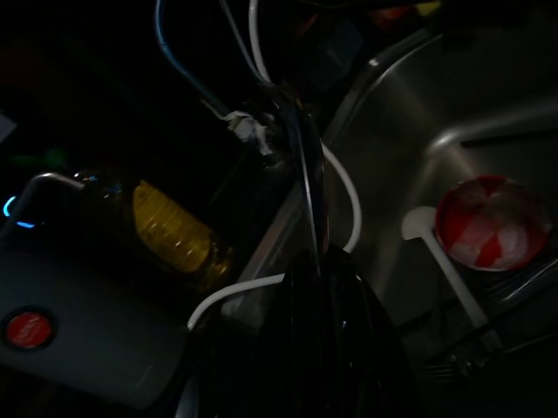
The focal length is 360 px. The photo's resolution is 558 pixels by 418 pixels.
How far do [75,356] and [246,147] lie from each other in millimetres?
371

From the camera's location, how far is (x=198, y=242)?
0.478m

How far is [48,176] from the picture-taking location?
0.953 ft

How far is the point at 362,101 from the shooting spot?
57.7 cm

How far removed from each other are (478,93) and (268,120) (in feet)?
1.111

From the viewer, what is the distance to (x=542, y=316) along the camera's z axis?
0.355 meters

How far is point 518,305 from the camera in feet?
1.243

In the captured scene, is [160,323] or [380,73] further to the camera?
[380,73]

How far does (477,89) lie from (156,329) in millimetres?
576

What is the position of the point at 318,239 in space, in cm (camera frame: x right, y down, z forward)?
(1.0, 0.8, 9.6)

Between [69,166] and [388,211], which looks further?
[388,211]

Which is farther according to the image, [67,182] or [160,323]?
[160,323]

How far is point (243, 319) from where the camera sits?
0.422 meters

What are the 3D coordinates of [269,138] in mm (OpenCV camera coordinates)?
(-18, -104, 512)

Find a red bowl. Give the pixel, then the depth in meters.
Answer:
[490, 222], 0.455 meters

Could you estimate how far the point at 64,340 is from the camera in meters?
0.335

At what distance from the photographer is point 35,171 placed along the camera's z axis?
1.248 ft

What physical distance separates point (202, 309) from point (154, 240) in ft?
0.355
